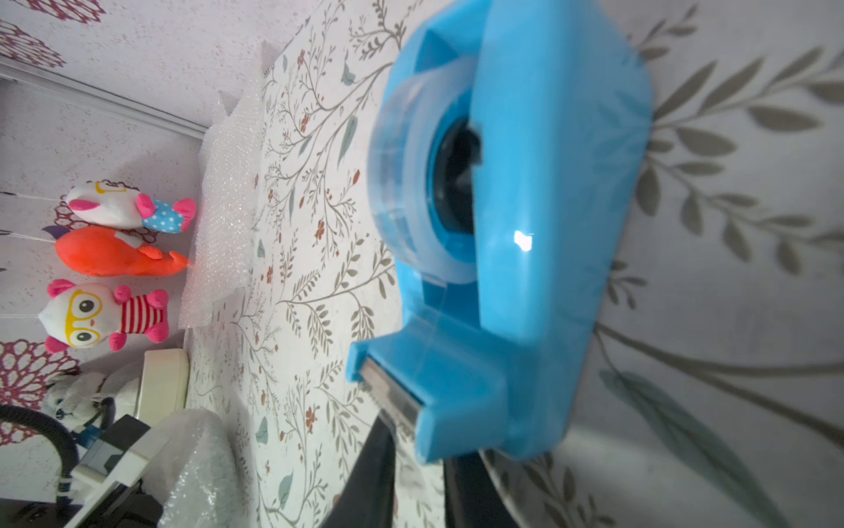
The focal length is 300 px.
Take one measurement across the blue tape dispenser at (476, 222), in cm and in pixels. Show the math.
Actual size ≈ 5.8 cm
Endpoints: (368, 192), (611, 260)
Size in the image = √((611 - 368)² + (260 - 192)²) = 252 px
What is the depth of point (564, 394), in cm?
7.2
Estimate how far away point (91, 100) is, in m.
0.644
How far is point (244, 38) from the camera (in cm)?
39.3
